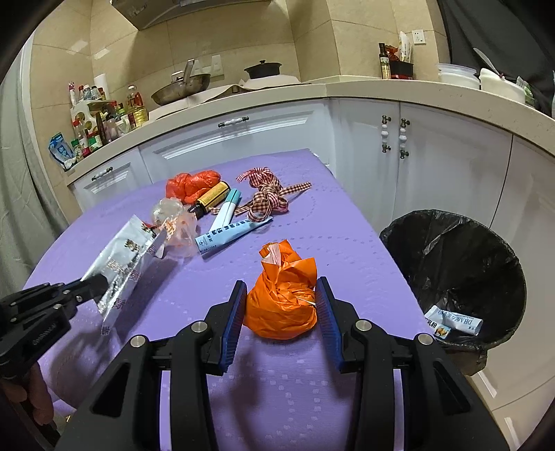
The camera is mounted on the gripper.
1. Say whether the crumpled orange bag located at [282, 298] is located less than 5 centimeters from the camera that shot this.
No
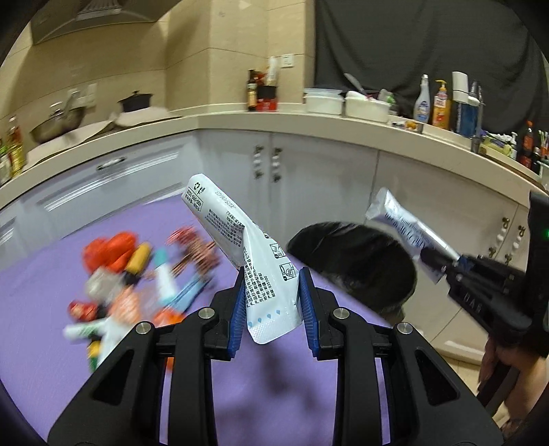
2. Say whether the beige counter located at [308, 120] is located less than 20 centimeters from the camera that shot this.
No
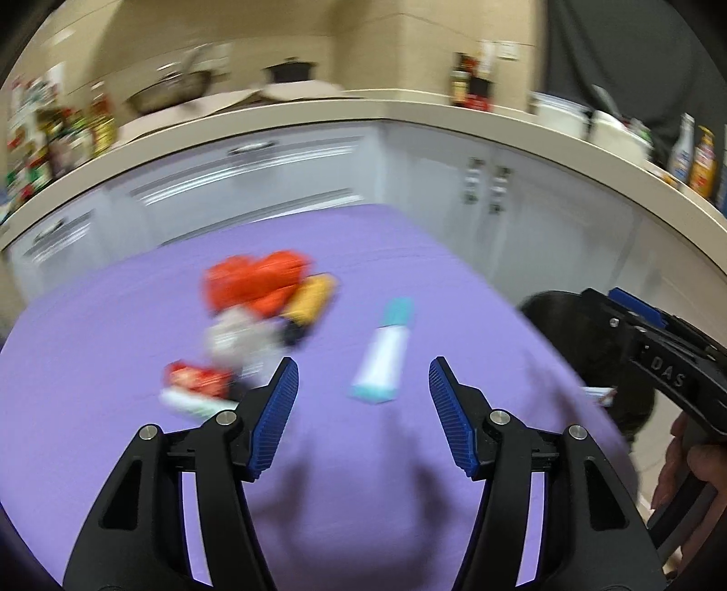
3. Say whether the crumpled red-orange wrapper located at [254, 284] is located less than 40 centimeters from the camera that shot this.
Yes
